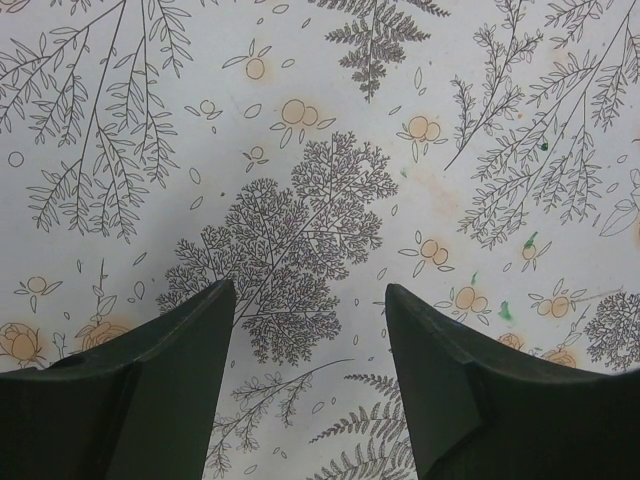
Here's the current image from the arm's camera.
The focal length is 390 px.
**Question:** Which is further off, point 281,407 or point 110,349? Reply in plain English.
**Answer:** It's point 281,407.

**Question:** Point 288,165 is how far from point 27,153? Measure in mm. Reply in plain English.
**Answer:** approx 110 mm

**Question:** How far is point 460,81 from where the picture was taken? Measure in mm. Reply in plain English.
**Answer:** Looks like 184 mm.

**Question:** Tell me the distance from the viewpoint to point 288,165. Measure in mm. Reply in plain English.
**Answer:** Roughly 181 mm from the viewpoint.

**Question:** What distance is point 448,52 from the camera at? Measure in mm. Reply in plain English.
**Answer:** Its depth is about 180 mm.

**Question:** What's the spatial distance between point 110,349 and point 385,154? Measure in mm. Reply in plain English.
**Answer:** Around 145 mm, point to point.

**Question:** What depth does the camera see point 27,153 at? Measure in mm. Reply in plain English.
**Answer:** Somewhere near 162 mm.

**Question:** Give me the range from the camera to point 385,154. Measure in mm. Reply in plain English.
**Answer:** Around 187 mm.

